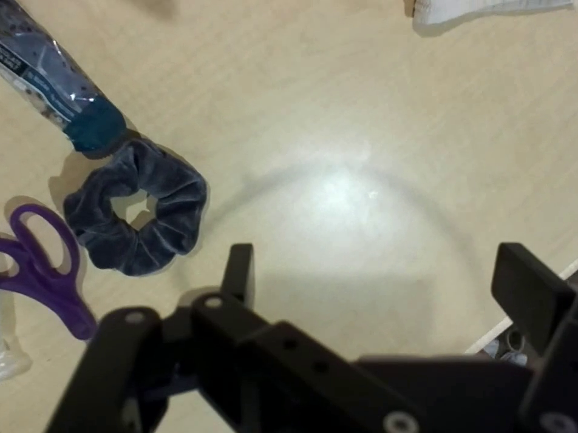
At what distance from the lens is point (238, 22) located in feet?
1.042

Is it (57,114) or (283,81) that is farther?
(283,81)

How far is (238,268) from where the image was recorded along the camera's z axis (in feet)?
0.444

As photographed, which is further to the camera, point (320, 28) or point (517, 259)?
point (320, 28)

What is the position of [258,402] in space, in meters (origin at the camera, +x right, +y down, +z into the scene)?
(-0.007, 0.041, 0.098)

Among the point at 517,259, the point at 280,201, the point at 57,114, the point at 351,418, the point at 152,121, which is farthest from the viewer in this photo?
the point at 280,201

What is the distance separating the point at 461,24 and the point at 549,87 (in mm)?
113

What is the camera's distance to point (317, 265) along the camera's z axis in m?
0.404

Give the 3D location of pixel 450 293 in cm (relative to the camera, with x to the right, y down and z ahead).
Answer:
(16.6, 8.0, 45.6)

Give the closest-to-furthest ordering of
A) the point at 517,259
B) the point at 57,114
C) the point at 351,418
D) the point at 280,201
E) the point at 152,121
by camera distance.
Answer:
the point at 351,418 < the point at 517,259 < the point at 57,114 < the point at 152,121 < the point at 280,201

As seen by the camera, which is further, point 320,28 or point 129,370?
point 320,28

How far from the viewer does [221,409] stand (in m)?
0.110

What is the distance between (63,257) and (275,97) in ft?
0.668

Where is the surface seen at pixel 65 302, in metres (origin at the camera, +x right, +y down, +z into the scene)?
(-0.173, 0.067, 0.348)

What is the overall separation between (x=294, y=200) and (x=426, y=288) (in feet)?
0.568

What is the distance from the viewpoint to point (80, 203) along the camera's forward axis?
32.0cm

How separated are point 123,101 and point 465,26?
274mm

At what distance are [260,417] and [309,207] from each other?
0.947ft

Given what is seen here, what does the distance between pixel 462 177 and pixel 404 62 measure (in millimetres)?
124

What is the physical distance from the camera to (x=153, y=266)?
350 millimetres

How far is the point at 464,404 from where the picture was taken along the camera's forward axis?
84 millimetres

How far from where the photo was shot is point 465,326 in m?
0.477

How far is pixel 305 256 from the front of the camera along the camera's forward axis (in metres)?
0.398
